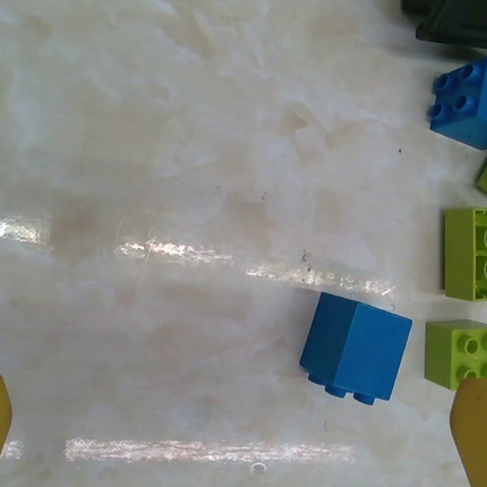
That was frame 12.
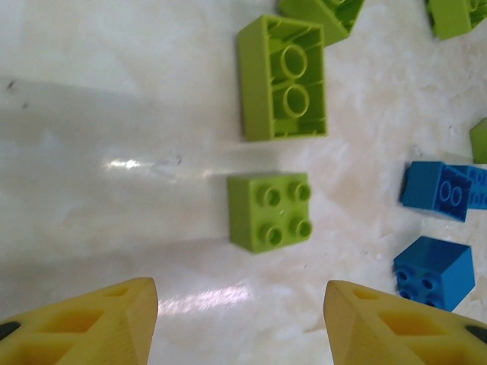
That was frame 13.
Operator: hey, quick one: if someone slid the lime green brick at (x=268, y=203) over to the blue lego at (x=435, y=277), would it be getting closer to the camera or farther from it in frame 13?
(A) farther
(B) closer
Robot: A
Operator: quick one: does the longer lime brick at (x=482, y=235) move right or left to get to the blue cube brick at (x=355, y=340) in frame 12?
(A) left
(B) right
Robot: A
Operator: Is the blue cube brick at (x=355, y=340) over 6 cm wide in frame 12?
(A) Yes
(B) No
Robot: B
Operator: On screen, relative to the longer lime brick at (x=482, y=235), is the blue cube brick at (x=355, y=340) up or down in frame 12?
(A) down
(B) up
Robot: A
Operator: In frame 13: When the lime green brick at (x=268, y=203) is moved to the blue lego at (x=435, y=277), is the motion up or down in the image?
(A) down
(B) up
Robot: A
